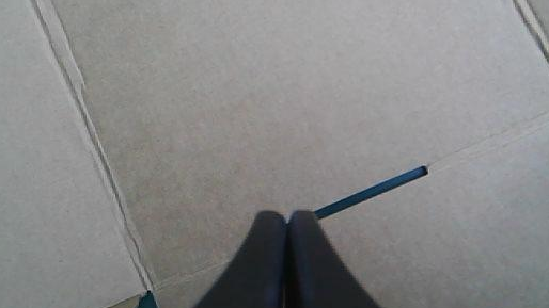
The gap between the jaw tips and the board at (281, 39) is about 4 inches.
